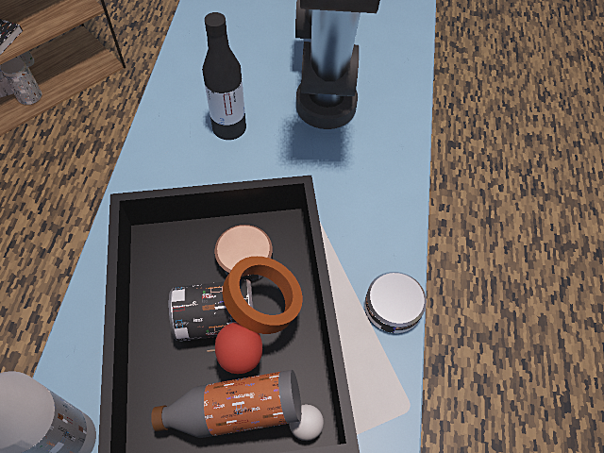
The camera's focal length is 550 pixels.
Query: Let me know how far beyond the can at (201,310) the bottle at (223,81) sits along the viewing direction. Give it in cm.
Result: 11.8cm
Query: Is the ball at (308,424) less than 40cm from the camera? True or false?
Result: false
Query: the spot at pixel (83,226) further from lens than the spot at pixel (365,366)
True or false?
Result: true
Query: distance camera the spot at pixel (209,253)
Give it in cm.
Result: 85.2cm
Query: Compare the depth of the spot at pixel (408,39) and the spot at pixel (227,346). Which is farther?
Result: the spot at pixel (408,39)
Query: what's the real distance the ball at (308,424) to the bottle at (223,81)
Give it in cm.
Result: 51.0cm
